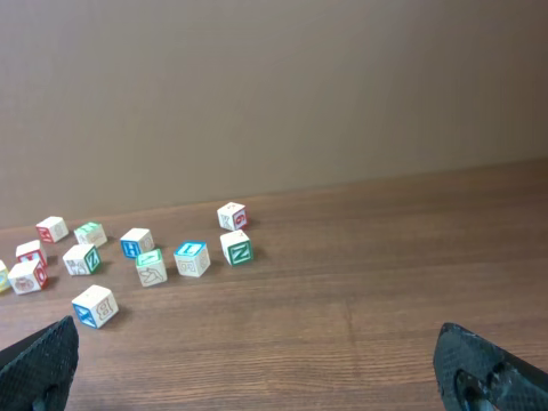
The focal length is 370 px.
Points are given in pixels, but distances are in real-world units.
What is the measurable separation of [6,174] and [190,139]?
327 millimetres

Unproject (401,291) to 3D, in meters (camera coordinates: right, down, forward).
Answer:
(0.127, 0.086, 0.376)

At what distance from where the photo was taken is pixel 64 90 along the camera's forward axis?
1.812 feet

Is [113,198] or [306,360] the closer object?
[306,360]

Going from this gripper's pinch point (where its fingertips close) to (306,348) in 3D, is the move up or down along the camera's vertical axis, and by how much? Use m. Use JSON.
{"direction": "down", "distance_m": 0.090}

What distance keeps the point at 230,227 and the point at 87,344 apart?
236mm

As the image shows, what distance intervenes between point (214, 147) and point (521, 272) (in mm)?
441

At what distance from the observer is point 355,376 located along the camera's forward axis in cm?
29.5

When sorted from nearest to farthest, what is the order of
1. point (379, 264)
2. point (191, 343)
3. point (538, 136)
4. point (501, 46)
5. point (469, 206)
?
point (191, 343)
point (379, 264)
point (469, 206)
point (501, 46)
point (538, 136)

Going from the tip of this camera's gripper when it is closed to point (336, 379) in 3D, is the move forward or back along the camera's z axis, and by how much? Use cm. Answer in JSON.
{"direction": "forward", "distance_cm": 20.0}

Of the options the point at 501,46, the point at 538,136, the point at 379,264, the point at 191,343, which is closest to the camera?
the point at 191,343

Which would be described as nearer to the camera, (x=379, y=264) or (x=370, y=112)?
(x=379, y=264)

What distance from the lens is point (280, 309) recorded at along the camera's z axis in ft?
1.226

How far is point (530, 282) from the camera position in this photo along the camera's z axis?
0.367 metres

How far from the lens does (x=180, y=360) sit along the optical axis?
328 mm

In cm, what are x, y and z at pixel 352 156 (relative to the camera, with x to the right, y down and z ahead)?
(12.8, -8.0, 61.8)

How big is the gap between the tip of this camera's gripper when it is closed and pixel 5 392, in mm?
54

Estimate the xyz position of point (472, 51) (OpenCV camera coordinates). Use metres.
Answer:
(0.290, -0.226, 0.553)

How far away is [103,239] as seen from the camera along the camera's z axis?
54.4 centimetres

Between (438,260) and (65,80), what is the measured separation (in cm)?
57.3

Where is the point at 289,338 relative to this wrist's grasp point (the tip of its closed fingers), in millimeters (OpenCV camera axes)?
(18, 86, 243)

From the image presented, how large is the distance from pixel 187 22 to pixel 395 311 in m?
0.462

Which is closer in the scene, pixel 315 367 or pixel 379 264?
pixel 315 367

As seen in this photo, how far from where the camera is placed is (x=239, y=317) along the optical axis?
1.214 feet

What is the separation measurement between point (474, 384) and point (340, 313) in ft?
0.940

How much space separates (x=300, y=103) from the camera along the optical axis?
1.889ft

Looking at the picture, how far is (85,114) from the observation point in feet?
1.870
